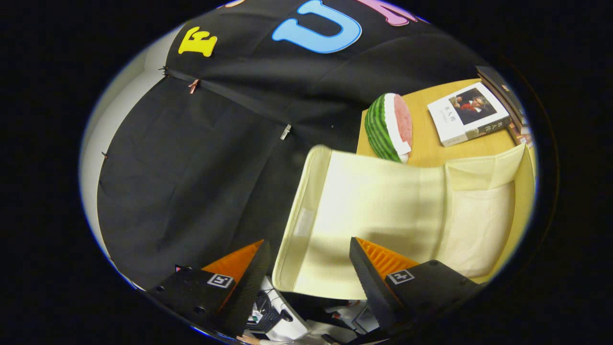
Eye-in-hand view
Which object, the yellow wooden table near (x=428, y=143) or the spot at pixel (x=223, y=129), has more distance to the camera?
The spot at pixel (x=223, y=129), it's more distant.

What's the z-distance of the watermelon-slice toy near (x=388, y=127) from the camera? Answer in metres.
I'd estimate 0.403 m.

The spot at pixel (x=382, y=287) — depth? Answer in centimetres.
The spot at pixel (x=382, y=287) sits about 6.1 cm away.

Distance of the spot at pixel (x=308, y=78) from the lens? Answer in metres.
Looks like 0.569 m.

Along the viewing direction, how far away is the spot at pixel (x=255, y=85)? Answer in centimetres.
Maybe 62.6 cm.

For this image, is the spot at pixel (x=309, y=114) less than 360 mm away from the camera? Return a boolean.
False

